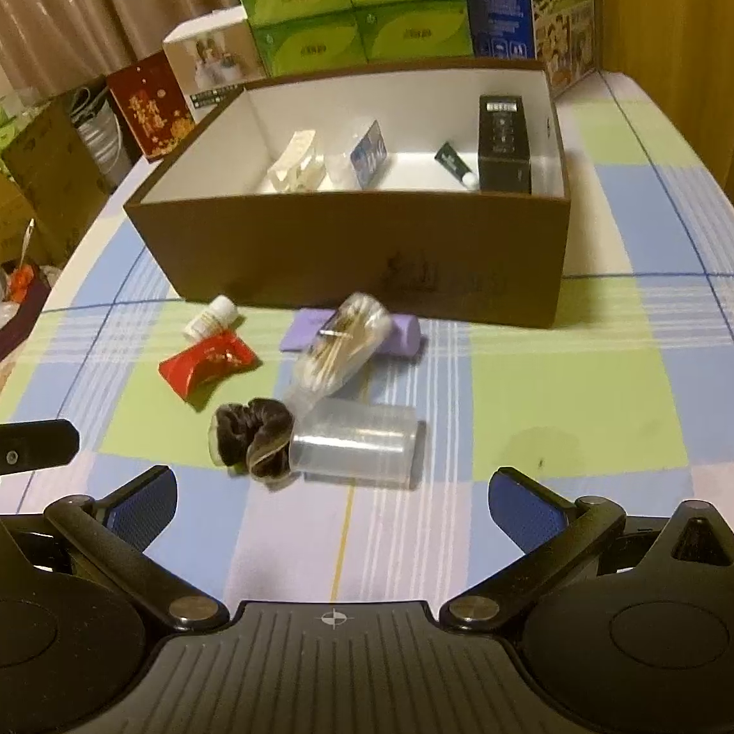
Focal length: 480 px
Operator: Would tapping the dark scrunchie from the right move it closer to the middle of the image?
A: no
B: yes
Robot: A
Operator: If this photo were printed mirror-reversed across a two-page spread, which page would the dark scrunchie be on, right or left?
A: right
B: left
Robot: A
